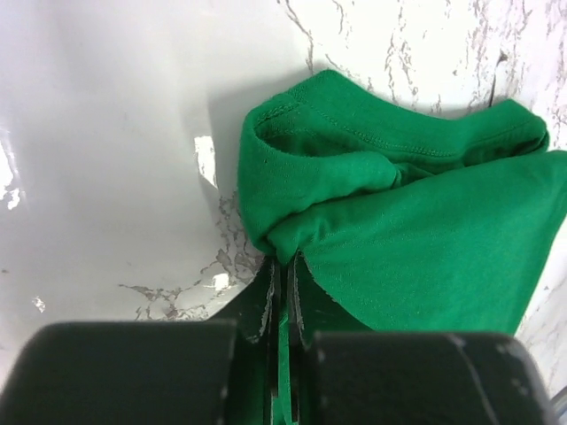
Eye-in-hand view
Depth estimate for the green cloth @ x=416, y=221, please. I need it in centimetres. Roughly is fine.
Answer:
17 centimetres.
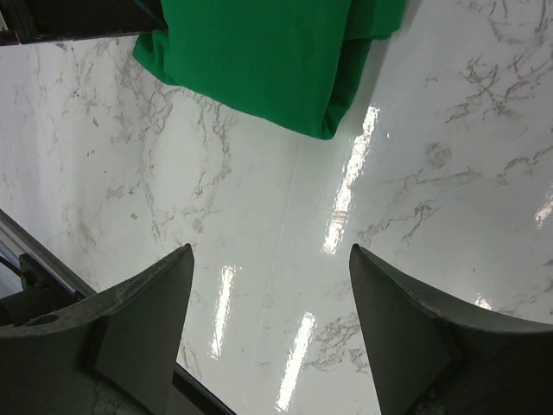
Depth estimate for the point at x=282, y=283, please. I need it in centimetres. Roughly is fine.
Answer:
25 centimetres.
